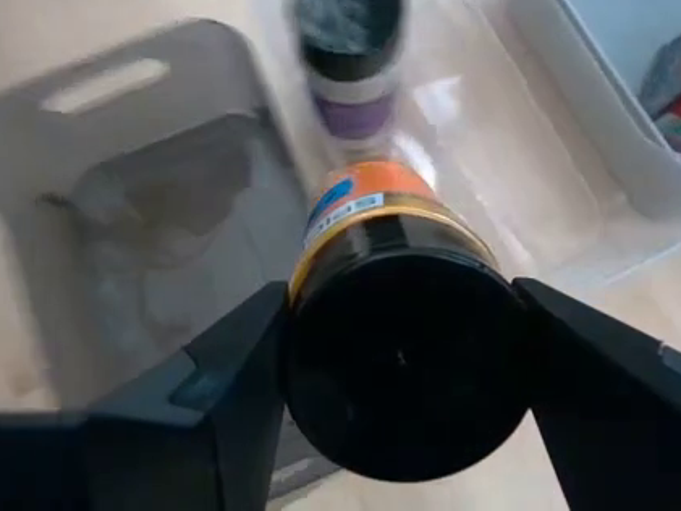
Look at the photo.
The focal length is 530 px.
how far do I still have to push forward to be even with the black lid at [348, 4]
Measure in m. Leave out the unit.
0.111
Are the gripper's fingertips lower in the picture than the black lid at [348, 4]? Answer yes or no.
yes
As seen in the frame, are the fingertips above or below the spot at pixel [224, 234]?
below
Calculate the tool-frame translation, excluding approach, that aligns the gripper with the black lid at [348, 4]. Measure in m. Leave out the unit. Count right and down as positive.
-0.009, -0.063
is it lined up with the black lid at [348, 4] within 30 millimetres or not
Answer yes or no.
no
